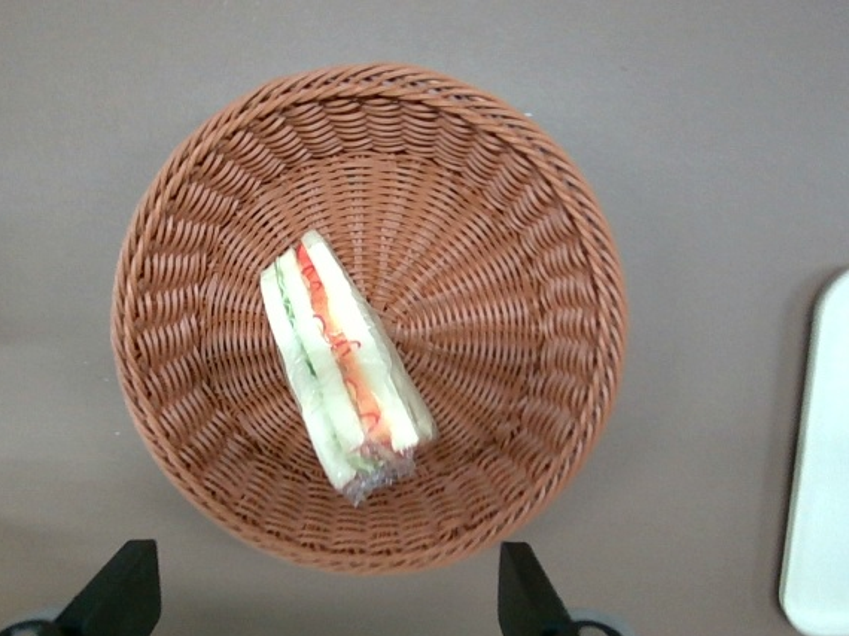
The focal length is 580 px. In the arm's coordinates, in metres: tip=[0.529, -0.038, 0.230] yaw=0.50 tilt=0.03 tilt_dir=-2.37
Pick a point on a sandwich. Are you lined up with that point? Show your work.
Sandwich: at (341, 365)
Going straight down, the gripper lands at: (357, 433)
Gap right in the picture ≈ -0.008 m
Gap up in the picture ≈ 0.028 m
Picture right, in the arm's axes = (cos(yaw), sin(yaw)) = (cos(0.50), sin(0.50)) = (0.878, 0.479)
Picture up, in the arm's axes = (-sin(yaw), cos(yaw)) = (-0.479, 0.878)
Move = gap right × picture right + gap up × picture up = -0.008 × (0.878, 0.479) + 0.028 × (-0.479, 0.878) = (-0.020, 0.021) m
Target = tip + move = (0.529, -0.038) + (-0.020, 0.021) = (0.509, -0.017) m
Distance to move = √((-0.020)² + 0.021²) = 0.029 m
Lined up (within 0.02 m)? 0.029 ≥ 0.02, so no
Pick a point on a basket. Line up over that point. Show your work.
Basket: at (194, 447)
Going straight down, the gripper lands at: (357, 433)
Gap right in the picture ≈ -0.109 m
Gap up in the picture ≈ -0.035 m
Picture right, in the arm's axes = (cos(yaw), sin(yaw)) = (cos(0.50), sin(0.50)) = (0.878, 0.479)
Picture up, in the arm's axes = (-sin(yaw), cos(yaw)) = (-0.479, 0.878)
Move = gap right × picture right + gap up × picture up = -0.109 × (0.878, 0.479) + (-0.035) × (-0.479, 0.878) = (-0.079, -0.083) m
Target = tip + move = (0.529, -0.038) + (-0.079, -0.083) = (0.450, -0.121) m
Distance to move = √((-0.079)² + (-0.083)²) = 0.115 m
Lined up before moving (within 0.02 m)? 0.115 ≥ 0.02, so no
